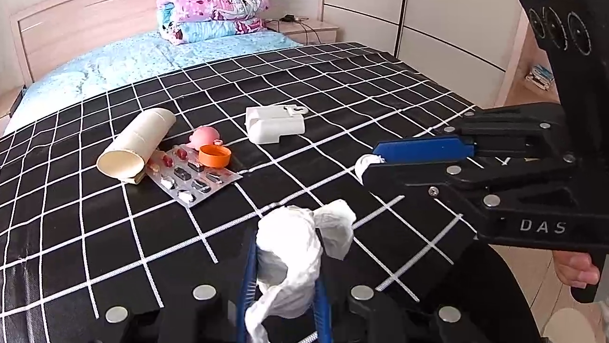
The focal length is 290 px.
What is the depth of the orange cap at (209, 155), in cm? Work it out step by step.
Real size ≈ 2.9 cm
Endpoints: (198, 154), (229, 158)
Apparent size = sqrt((229 - 198)^2 + (158 - 154)^2) = 31 px
Depth = focal length * real size / apparent size = 290 * 2.9 / 31 = 27.1 cm
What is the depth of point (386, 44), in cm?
189.9
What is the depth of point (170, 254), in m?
0.190
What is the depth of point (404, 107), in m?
0.375
